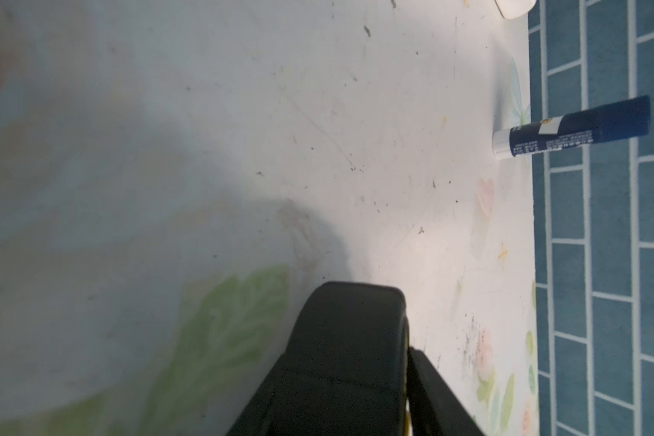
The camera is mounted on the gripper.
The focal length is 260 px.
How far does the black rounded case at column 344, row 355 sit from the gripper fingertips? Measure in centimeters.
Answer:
2.3
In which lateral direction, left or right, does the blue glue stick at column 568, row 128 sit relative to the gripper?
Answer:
right
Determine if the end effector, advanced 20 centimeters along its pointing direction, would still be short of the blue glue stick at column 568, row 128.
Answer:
No.
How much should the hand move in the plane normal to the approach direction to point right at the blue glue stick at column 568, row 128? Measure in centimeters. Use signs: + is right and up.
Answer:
[17.5, 5.6]
